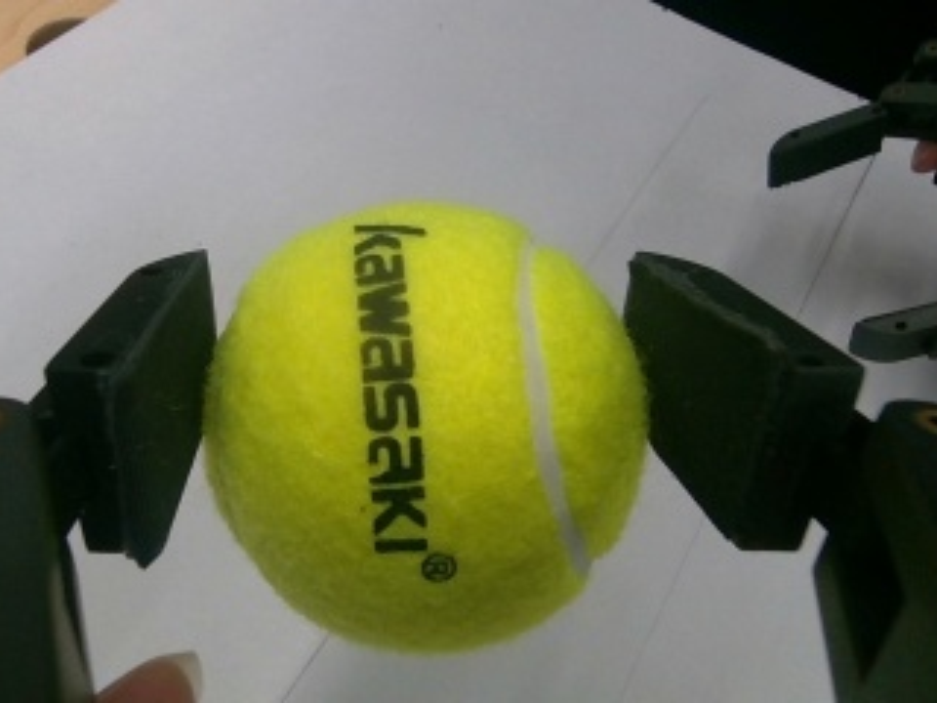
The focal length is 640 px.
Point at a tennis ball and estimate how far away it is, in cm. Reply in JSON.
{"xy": [426, 388], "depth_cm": 6.3}
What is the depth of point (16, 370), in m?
0.250
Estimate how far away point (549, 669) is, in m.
0.217
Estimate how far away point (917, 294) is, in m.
0.311
